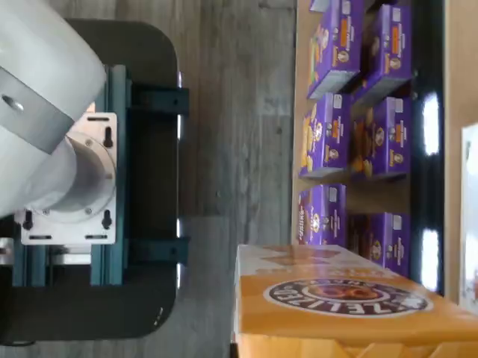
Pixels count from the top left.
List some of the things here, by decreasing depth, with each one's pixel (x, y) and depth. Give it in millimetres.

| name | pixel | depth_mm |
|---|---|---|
| purple snack box | [388, 39] | 840 |
| purple snack box | [387, 148] | 831 |
| purple snack box | [335, 45] | 829 |
| purple snack box | [383, 239] | 819 |
| purple snack box | [328, 135] | 815 |
| purple snack box | [322, 220] | 806 |

